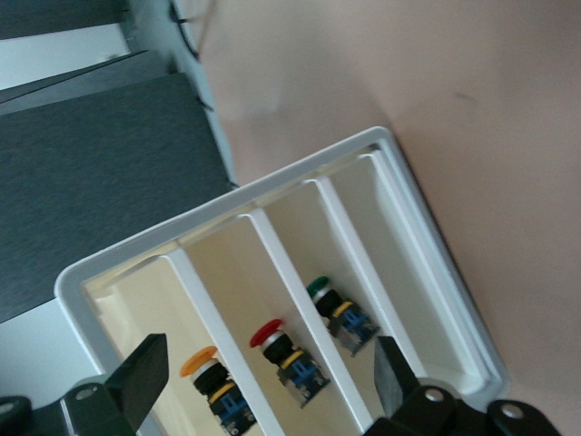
* **the red-capped button located at column 273, row 335 vs the point at column 131, row 393 depth delta:** 21.3 cm
* **the point at column 300, row 15 depth estimate:** 37.0 cm
* **measured depth of the point at column 533, row 180:** 24.5 cm
